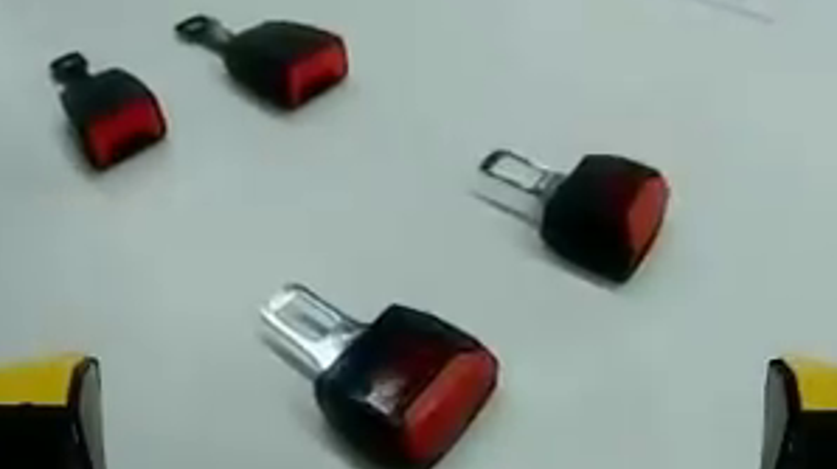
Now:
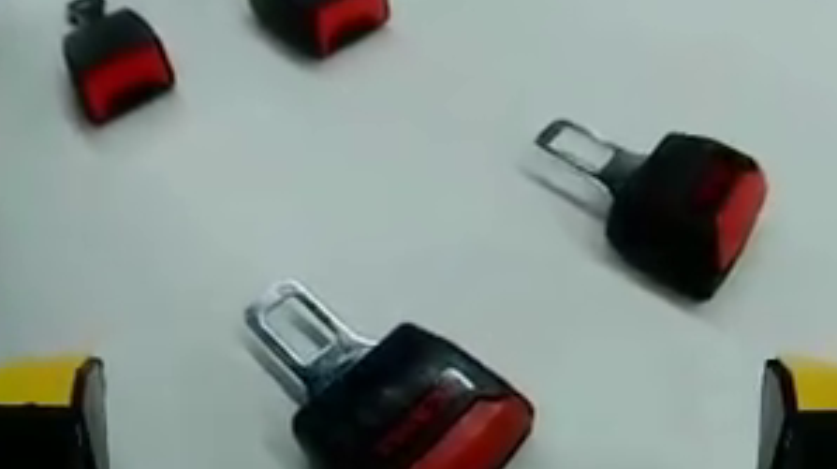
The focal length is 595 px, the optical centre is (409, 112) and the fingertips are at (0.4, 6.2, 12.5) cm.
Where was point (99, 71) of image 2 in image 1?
[102, 123]
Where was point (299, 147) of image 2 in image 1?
[283, 182]
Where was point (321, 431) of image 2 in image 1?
[336, 392]
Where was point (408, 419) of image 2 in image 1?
[404, 376]
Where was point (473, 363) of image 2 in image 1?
[452, 330]
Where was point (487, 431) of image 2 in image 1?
[467, 379]
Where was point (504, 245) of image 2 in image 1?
[460, 248]
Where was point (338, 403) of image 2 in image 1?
[346, 369]
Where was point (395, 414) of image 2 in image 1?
[393, 373]
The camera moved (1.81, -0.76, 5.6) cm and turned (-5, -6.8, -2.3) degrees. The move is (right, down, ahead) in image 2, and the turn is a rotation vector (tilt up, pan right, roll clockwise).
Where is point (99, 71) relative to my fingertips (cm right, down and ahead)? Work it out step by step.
Same point in image 1: (102, 123)
Lens distortion: significant, but it mostly cancels in the depth
With the camera's turn undone = (102, 123) rotated by (5, 6.8, 2.3) degrees = (187, 61)
Disparity in x = 187 - 99 = 88 px
Pixels from centre = 187 - 409 = -222 px
Depth = (focal length · move right - pixels from centre · move ahead) / disparity = (595 · 1.81 - (-222) · 5.6) / 88 = (1076.95 - (-1243.2)) / 88 = 2320.15 / 88 = 26.4 cm
Right of the camera ≈ -15.2 cm
Down from the camera ≈ -2.0 cm
Offset = (right, down, depth) - fingertips = (-15.2, -2.0, 26.4) - (0.4, 6.2, 12.5) = (-15.6, -8.2, 13.9) cm
Would the fingertips close on that exact spot? no
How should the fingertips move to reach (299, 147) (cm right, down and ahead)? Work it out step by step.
Same point in image 1: (283, 182)
Lens distortion: small
With the camera's turn undone = (283, 182) rotated by (5, 6.8, 2.3) degrees = (354, 125)
Disparity in x = 354 - 299 = 55 px
Pixels from centre = 354 - 409 = -55 px
Depth = (focal length · move right - pixels from centre · move ahead) / disparity = (595 · 1.81 - (-55) · 5.6) / 55 = (1076.95 - (-308)) / 55 = 1384.95 / 55 = 25.2 cm
Right of the camera = (x - centre x) · depth / focal length = (299 - 409) · 25.2 / 595 = -4.7 cm
Down from the camera = (y - centre y) · depth / focal length = (147 - 112) · 25.2 / 595 = 1.5 cm
Offset = (right, down, depth) - fingertips = (-4.7, 1.5, 25.2) - (0.4, 6.2, 12.5) = (-5.1, -4.7, 12.7) cm
Would the fingertips close on that exact spot? no
